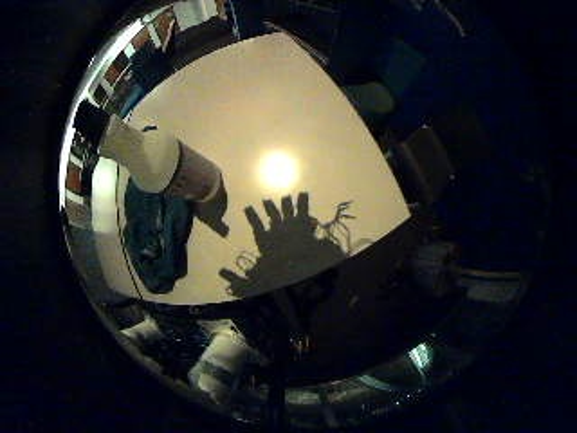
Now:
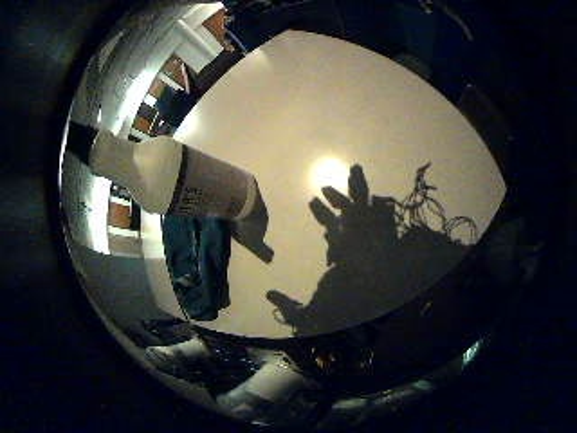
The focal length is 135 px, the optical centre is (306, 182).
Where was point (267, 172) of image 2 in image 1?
[231, 169]
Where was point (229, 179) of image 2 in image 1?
[205, 172]
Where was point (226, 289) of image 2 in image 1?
[184, 261]
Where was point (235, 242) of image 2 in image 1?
[196, 220]
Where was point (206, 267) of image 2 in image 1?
[171, 239]
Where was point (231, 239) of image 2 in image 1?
[194, 216]
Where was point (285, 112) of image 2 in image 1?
[253, 124]
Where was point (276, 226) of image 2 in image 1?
[233, 210]
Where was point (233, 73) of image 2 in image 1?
[217, 58]
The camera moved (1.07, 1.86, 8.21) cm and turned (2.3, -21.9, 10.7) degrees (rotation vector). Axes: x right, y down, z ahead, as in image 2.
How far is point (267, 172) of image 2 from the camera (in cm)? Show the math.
In image 1: (231, 169)
Lens distortion: too large to triangulate
Depth ≈ 19.5 cm
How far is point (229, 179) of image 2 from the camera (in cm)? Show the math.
In image 1: (205, 172)
Lens distortion: too large to triangulate
Depth ≈ 14.6 cm
